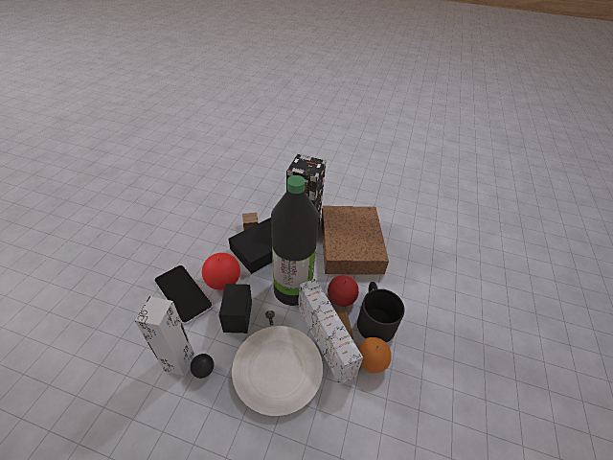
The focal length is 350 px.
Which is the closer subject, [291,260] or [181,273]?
[291,260]

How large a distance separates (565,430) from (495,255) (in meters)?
0.41

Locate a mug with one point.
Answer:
[380, 310]

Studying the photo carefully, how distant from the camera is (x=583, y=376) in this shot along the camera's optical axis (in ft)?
2.25

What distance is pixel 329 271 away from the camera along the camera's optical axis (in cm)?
82.8

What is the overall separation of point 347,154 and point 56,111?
43.57 inches

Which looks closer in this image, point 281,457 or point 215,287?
point 281,457

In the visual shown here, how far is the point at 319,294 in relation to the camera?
2.259 feet

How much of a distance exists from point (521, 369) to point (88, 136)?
4.669 ft

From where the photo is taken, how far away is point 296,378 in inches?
25.78

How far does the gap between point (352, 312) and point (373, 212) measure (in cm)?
28.7

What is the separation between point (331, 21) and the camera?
2.31 meters

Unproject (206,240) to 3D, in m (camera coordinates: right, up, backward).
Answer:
(-0.257, -0.026, -0.894)

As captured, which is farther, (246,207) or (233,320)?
(246,207)

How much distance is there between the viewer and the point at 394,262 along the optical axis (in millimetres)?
871

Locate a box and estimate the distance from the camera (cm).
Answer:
(236, 308), 68.0 cm

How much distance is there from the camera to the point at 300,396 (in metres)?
0.62

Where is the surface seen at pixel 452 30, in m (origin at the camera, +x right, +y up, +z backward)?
(0.965, 1.319, -2.298)

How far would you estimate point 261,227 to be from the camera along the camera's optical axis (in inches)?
34.54
